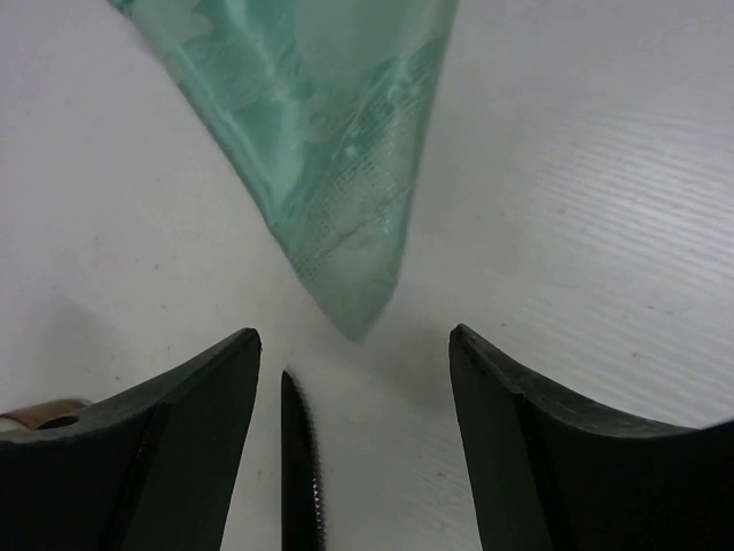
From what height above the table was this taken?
approximately 17.6cm
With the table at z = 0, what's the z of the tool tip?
approximately 3.7cm
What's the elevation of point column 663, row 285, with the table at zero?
approximately 0.0cm
